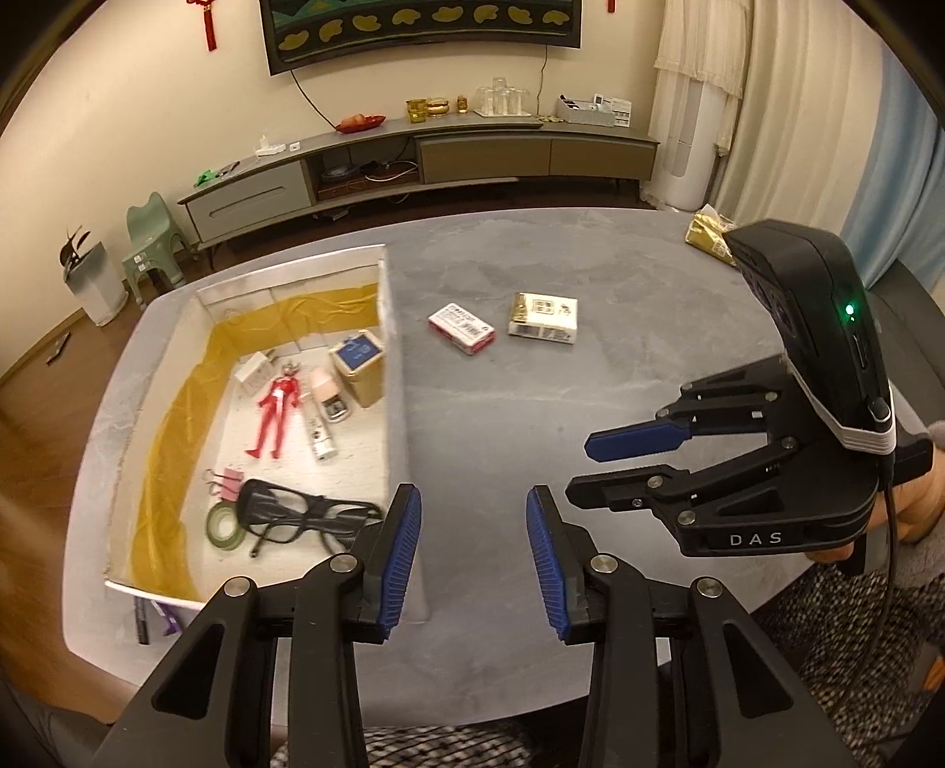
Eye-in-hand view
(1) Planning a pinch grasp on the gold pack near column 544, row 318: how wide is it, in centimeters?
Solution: 8 centimeters
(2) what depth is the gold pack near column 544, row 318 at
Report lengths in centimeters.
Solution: 39 centimeters
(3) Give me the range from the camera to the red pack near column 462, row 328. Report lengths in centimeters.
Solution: 40 centimeters
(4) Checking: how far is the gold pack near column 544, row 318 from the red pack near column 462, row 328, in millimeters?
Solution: 92 millimeters
